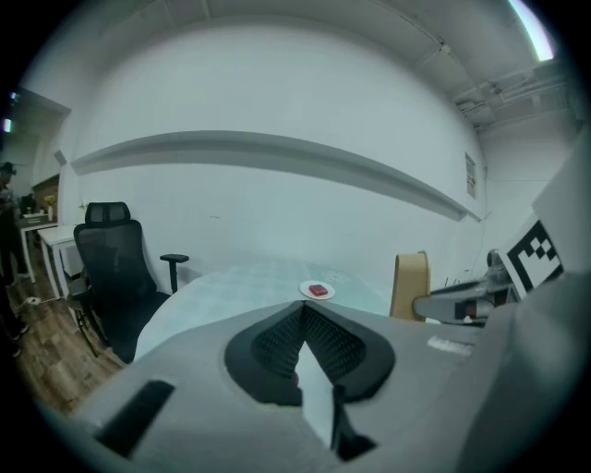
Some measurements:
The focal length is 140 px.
[request] is the camera less than 60 cm away from the spot at x=241, y=203
[A] Yes [B] No
[reply] B
[request] Find the real distance, not the image one, between the spot at x=270, y=283 and the spot at x=190, y=135.
[A] 184.0 cm [B] 101.5 cm
[reply] B
[request] Range to the spot at x=197, y=294?
[A] 12.4 cm [B] 22.9 cm [C] 42.3 cm
[reply] C
[request] I want to know how far the spot at x=355, y=268 is from the spot at x=197, y=294.
[A] 182.2 cm [B] 312.7 cm [C] 106.1 cm [D] 61.8 cm
[reply] C
[request] how far is it the spot at x=301, y=119 to the spot at x=397, y=127
[A] 125.2 cm [B] 75.1 cm
[reply] B
[request] If I'm looking through this camera, how far away is the spot at x=397, y=127?
[A] 309.6 cm [B] 193.8 cm [C] 121.3 cm [D] 75.9 cm
[reply] D
